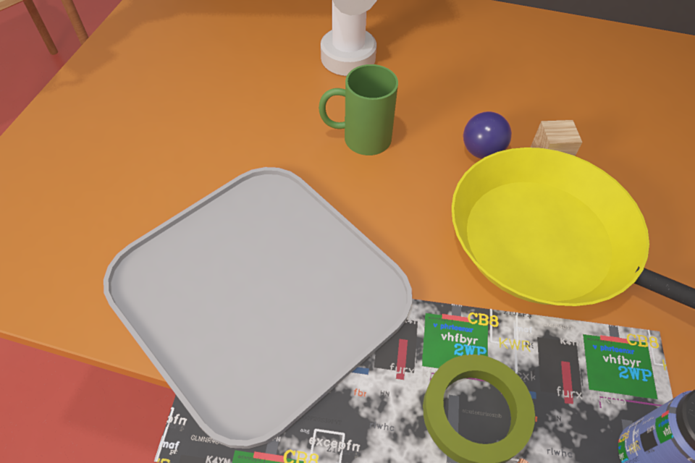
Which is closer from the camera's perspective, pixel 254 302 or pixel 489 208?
pixel 254 302

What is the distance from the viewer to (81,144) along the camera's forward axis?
31.36 inches

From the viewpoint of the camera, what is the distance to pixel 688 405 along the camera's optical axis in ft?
1.517

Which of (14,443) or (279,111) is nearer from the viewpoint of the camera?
(279,111)

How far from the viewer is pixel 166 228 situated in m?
0.706

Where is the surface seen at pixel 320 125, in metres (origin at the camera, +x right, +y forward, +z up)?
(-0.041, 0.826, 0.160)

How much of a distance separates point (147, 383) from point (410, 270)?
2.865 ft

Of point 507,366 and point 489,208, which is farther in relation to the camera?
point 489,208

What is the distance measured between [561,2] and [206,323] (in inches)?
32.83

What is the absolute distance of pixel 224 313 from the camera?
642 millimetres

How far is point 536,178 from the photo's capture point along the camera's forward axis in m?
0.761

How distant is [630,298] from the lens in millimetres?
667

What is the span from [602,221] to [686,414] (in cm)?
32.0

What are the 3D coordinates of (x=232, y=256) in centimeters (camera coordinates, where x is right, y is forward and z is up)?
(-14.5, 68.7, -3.1)

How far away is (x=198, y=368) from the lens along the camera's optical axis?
604mm

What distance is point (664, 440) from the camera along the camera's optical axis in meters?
0.481

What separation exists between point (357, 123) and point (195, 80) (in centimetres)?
30.6
